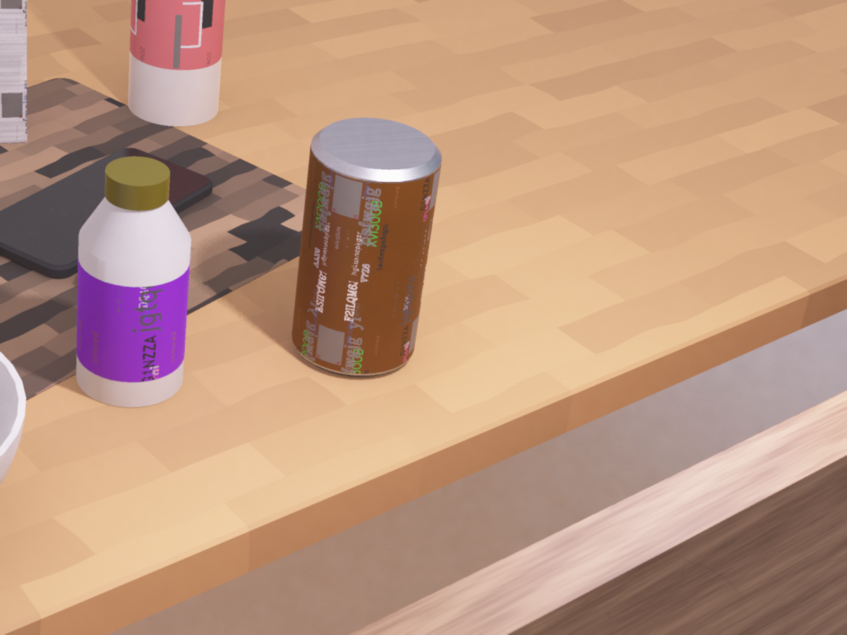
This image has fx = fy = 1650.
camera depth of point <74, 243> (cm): 92.7
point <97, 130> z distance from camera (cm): 106.6
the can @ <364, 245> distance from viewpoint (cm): 81.9
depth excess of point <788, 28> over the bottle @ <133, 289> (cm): 60.3
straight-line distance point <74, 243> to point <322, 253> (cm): 17.5
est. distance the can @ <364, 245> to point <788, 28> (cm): 68.9
